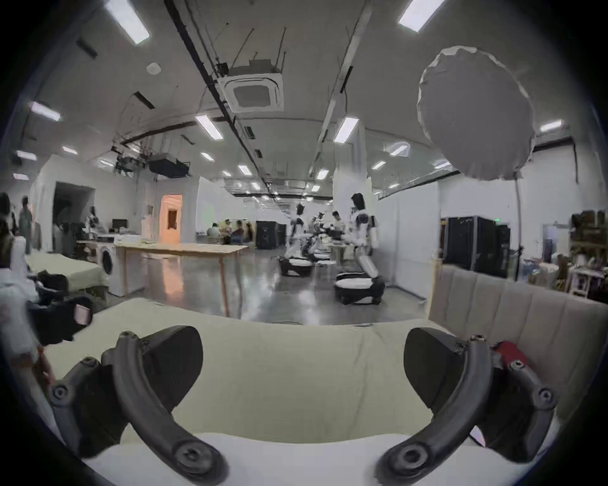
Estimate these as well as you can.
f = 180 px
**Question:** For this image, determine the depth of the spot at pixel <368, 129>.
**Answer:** 225.2 inches

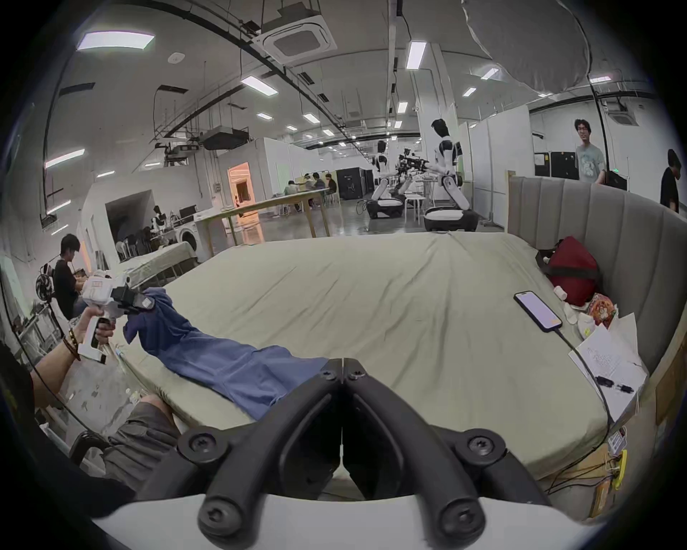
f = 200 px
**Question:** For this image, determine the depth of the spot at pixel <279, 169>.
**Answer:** 269.2 inches

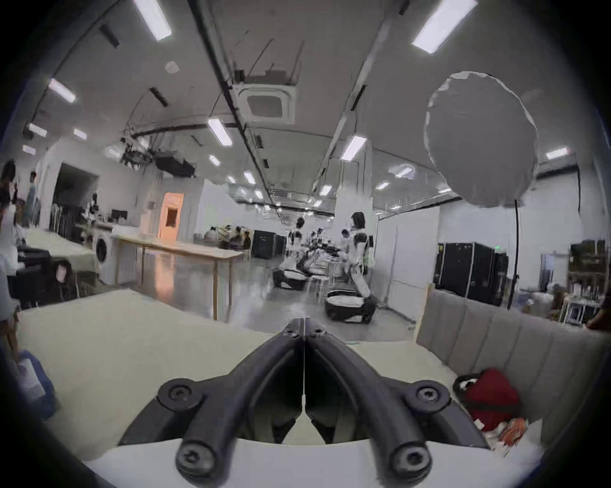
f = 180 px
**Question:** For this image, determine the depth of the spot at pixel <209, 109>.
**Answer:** 170.0 inches

